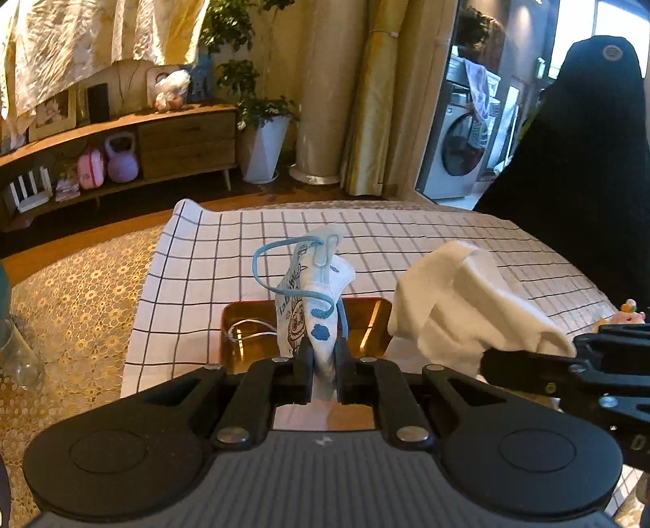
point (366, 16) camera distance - 1251 mm
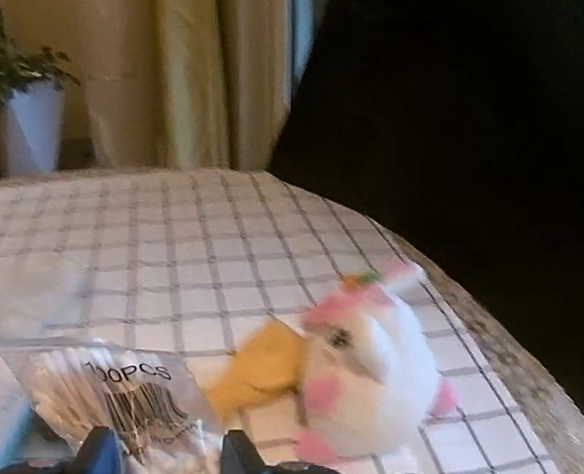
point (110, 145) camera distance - 1896 mm
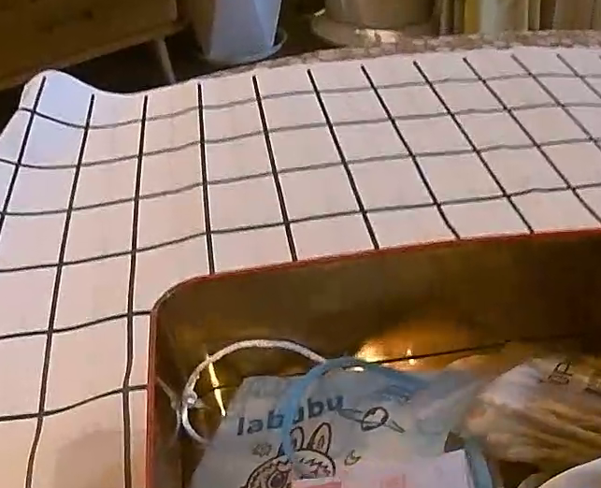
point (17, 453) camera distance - 251 mm
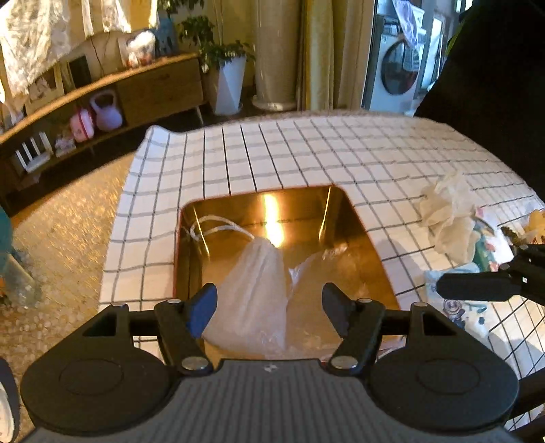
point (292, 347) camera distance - 219 mm
